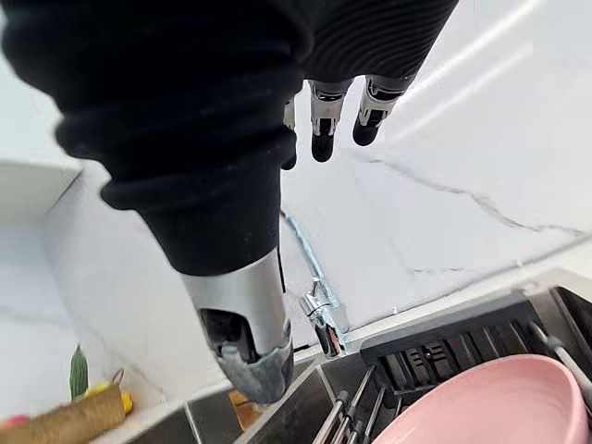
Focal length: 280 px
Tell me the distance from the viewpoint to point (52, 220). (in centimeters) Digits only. 87.5
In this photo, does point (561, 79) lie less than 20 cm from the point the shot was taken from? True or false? false
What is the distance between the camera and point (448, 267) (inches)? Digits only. 18.5
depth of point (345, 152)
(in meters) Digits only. 0.507
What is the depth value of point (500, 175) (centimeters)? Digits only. 43.9
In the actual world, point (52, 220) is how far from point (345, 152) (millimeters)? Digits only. 939
